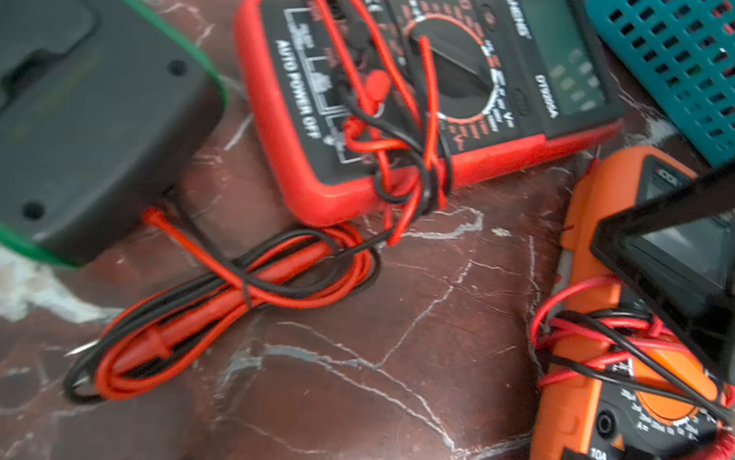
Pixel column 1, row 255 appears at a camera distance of 13.3 centimeters.
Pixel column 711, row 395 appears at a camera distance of 14.5 centimeters.
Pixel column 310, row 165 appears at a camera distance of 13.3 centimeters.
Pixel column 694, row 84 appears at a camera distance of 22.1 centimeters.
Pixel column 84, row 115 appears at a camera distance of 11.4 centimeters.
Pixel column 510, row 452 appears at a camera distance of 16.3 centimeters.
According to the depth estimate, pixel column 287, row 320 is 15.2 centimeters from the camera.
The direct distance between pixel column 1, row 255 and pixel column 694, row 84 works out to 34.9 centimeters.
